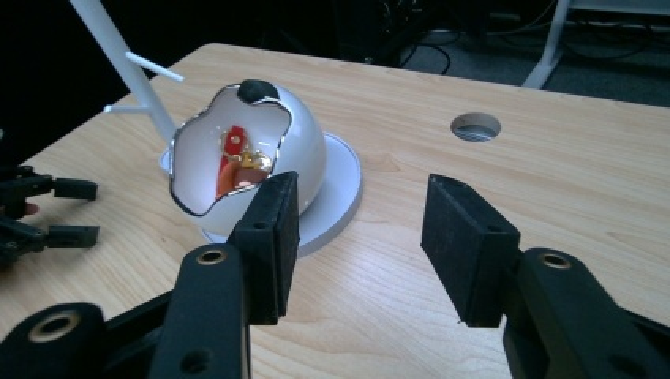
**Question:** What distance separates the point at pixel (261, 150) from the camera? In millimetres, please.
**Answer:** 341mm.

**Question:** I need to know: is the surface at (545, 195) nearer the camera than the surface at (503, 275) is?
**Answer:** No.

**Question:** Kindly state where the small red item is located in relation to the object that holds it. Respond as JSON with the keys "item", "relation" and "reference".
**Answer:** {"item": "small red item", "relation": "in", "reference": "white rounded container"}

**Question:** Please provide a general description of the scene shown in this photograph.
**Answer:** The photograph shows a light wooden desk with a white, rounded container that has a jagged, silver-edged opening and holds some small red and gold items. The black jaws of a gripper extend into the foreground, and part of another black gripper is visible at the left. The background is dark, with some cables and a pale furniture leg on the floor.

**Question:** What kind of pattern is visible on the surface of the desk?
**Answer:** Wood grain

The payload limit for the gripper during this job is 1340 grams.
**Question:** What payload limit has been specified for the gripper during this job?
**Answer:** The specified payload limit for the gripper is 1340 grams.

